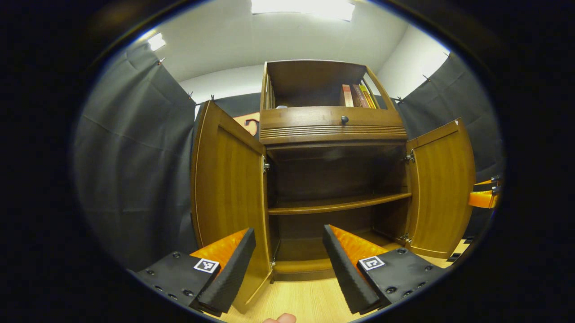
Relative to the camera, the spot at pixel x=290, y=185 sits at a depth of 777 millimetres.
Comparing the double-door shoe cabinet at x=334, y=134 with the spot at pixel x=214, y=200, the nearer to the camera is the spot at pixel x=214, y=200.
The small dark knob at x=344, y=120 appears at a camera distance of 425 millimetres.
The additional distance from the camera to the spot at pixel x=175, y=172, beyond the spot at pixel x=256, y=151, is 309 millimetres.
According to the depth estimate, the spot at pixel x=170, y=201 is 581 millimetres from the camera.
